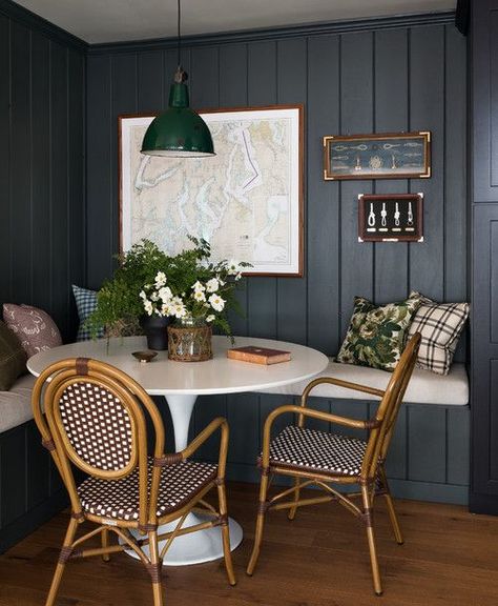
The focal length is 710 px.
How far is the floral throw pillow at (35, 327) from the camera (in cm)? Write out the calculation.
Edges: (4, 303), (37, 353)
Physical size ≈ 31.0 cm
Size in the image = sqrt((37 - 4)^2 + (353 - 303)^2) = 60 px
Depth = focal length * physical size / size in the image = 710 * 31.0 / 60 = 366.8 cm
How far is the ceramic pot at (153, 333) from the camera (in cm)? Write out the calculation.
Edges: (155, 315), (155, 351)
Physical size ≈ 15.8 cm
Size in the image = 351 - 315 = 36 px
Depth = focal length * physical size / size in the image = 710 * 15.8 / 36 = 311.6 cm
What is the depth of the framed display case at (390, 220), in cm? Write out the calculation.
Edges: (357, 217), (423, 217)
Physical size ≈ 37.5 cm
Size in the image = 423 - 357 = 66 px
Depth = focal length * physical size / size in the image = 710 * 37.5 / 66 = 403.4 cm
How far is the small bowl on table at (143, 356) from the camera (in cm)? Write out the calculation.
Edges: (132, 356), (157, 353)
Physical size ≈ 10.2 cm
Size in the image = sqrt((157 - 132)^2 + (356 - 353)^2) = 25 px
Depth = focal length * physical size / size in the image = 710 * 10.2 / 25 = 289.7 cm
